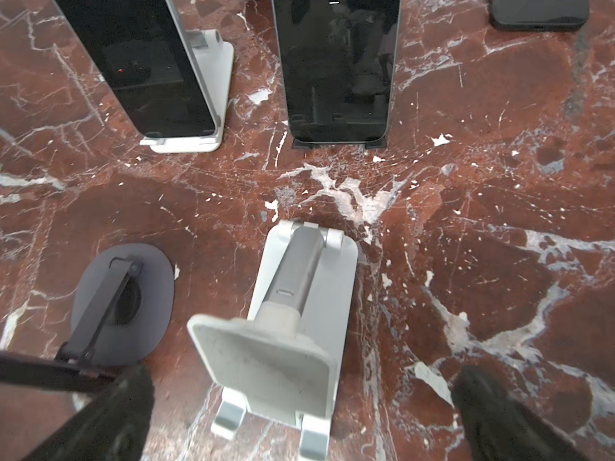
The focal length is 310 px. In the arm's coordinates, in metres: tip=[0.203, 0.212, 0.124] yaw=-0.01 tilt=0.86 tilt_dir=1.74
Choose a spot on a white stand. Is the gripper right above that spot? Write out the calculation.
White stand: pixel (279, 368)
Going straight down, the gripper lands at: (311, 368)
Gap right in the image ≈ -0.016 m
Gap up in the image ≈ -0.001 m
Image right, in the arm's axes = (cos(yaw), sin(yaw)) = (cos(-0.01), sin(-0.01)) = (1.000, -0.010)
Image up, in the arm's axes = (-sin(yaw), cos(yaw)) = (0.010, 1.000)
Move = gap right × image right + gap up × image up = -0.016 × (1.000, -0.010) + (-0.001) × (0.010, 1.000) = (-0.016, -0.001) m
Goal = tip + move = (0.203, 0.212) + (-0.016, -0.001) = (0.187, 0.211) m
Length of the move = √((-0.016)² + (-0.001)²) = 0.016 m
Lined up (within 0.02 m)? 0.016 < 0.02, so yes
